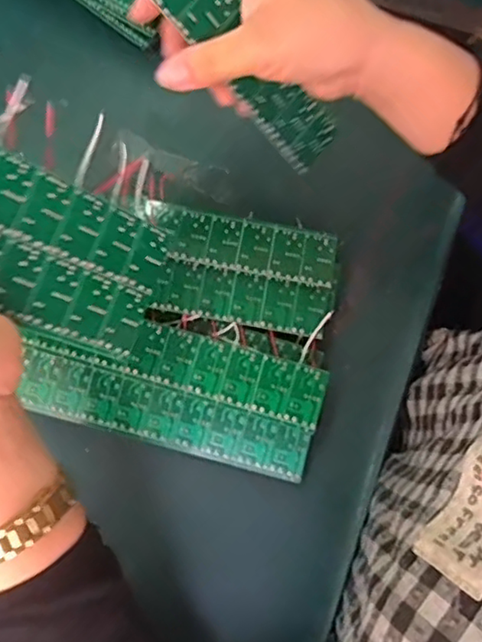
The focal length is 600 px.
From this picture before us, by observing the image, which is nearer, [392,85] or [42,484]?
[42,484]

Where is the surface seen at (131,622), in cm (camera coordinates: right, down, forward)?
(-5.0, 13.6, 27.9)

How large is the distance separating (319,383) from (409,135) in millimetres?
154

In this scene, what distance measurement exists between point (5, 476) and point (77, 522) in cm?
4.4

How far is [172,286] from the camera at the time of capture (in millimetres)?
384

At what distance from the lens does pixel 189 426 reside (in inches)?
15.06

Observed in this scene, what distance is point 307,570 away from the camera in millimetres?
373

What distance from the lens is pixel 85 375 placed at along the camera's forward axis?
0.38 meters

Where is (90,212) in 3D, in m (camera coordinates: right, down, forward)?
(-0.075, -0.054, 0.290)

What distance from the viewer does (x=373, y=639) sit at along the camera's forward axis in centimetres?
23.5

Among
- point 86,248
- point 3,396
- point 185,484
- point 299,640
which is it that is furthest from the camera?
point 185,484

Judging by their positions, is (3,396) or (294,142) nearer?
(3,396)

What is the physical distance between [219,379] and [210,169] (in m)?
0.17

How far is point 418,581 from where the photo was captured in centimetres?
23.8

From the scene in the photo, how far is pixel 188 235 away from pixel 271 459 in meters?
0.15

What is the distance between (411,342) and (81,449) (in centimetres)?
22.8

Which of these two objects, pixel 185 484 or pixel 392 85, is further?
pixel 185 484

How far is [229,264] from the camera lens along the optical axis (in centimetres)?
37.6

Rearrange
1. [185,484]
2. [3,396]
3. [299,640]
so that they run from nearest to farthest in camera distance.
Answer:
1. [3,396]
2. [299,640]
3. [185,484]

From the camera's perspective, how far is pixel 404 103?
320 mm

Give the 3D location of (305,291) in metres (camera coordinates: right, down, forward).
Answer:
(0.041, -0.020, 0.390)

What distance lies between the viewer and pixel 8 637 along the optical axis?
0.24 metres

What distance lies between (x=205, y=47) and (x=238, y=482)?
261 millimetres
